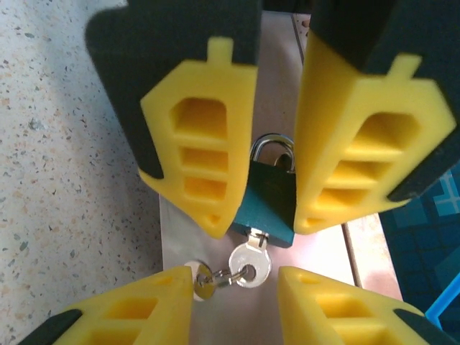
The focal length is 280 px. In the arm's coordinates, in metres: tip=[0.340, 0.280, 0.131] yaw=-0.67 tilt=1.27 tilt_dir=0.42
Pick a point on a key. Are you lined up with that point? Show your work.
Key: pixel (249, 256)
Going straight down, the gripper lands at: (235, 279)
Gap right in the picture ≈ -0.004 m
Gap up in the picture ≈ 0.006 m
Picture right, in the arm's axes = (cos(yaw), sin(yaw)) = (cos(-0.67), sin(-0.67)) = (0.784, -0.621)
Picture up, in the arm's axes = (-sin(yaw), cos(yaw)) = (0.621, 0.784)
Move = gap right × picture right + gap up × picture up = -0.004 × (0.784, -0.621) + 0.006 × (0.621, 0.784) = (0.001, 0.007) m
Goal = tip + move = (0.340, 0.280) + (0.001, 0.007) = (0.341, 0.287) m
Distance to move = √(0.001² + 0.007²) = 0.007 m
Lined up (within 0.02 m)? 0.007 < 0.02, so yes
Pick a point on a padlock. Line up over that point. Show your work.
Padlock: pixel (267, 208)
Going straight down, the gripper lands at: (235, 279)
Gap right in the picture ≈ -0.006 m, ignoring height (the point only appears right of the landing spot because of the viewpoint)
Gap up in the picture ≈ 0.020 m
Picture right, in the arm's axes = (cos(yaw), sin(yaw)) = (cos(-0.67), sin(-0.67)) = (0.784, -0.621)
Picture up, in the arm's axes = (-sin(yaw), cos(yaw)) = (0.621, 0.784)
Move = gap right × picture right + gap up × picture up = -0.006 × (0.784, -0.621) + 0.020 × (0.621, 0.784) = (0.008, 0.019) m
Goal = tip + move = (0.340, 0.280) + (0.008, 0.019) = (0.348, 0.299) m
Distance to move = √(0.008² + 0.019²) = 0.021 m
Lined up before the move (within 0.02 m)? 0.021 ≥ 0.02, so no
